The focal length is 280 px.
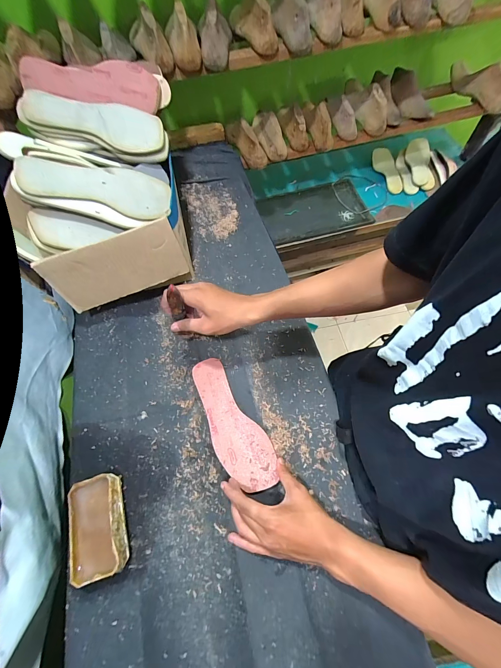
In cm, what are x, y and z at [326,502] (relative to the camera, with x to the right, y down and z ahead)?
(11.7, 25.8, 43.3)

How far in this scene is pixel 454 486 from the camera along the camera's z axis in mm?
241

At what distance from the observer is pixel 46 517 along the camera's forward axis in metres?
0.57

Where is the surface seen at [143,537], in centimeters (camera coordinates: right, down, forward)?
(-16.2, 30.7, 42.7)

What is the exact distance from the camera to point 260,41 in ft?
1.98

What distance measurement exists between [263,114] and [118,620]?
3.915ft

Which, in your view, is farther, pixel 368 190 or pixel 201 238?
pixel 368 190

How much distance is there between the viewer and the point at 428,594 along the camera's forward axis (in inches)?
11.49

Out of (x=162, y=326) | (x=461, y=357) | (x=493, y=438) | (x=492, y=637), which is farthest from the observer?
(x=162, y=326)

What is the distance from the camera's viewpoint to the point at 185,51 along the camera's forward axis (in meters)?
0.56

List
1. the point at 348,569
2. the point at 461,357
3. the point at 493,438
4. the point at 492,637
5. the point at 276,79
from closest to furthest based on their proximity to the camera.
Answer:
1. the point at 493,438
2. the point at 461,357
3. the point at 492,637
4. the point at 348,569
5. the point at 276,79

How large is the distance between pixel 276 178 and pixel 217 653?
1.39m

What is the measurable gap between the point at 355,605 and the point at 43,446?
0.70 metres

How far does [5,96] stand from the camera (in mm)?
545

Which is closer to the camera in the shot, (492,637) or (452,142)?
(492,637)

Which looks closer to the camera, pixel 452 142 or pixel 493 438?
pixel 493 438

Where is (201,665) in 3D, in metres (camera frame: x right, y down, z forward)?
(-0.067, 0.447, 0.380)

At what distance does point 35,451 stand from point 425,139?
165.8 cm

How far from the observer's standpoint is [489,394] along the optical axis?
0.634 feet

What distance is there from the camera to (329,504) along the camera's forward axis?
432 millimetres

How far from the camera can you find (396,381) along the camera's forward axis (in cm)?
30.4

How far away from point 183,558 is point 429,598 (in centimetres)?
32.6

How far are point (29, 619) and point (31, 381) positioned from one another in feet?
1.52
